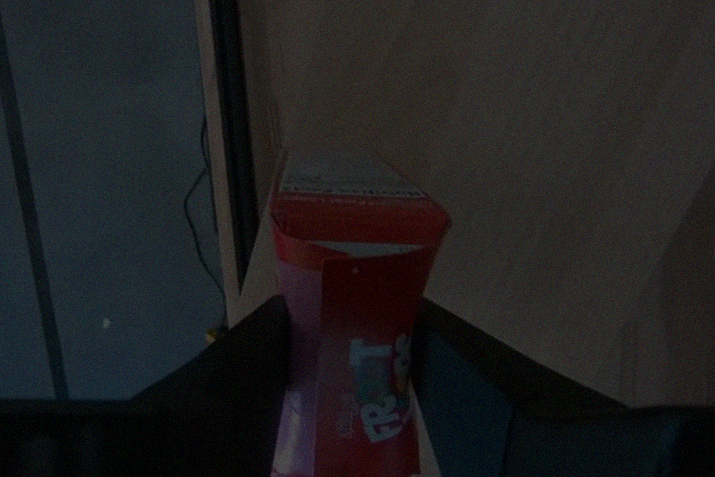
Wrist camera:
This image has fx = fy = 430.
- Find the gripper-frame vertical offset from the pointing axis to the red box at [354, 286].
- up by 0.8 inches
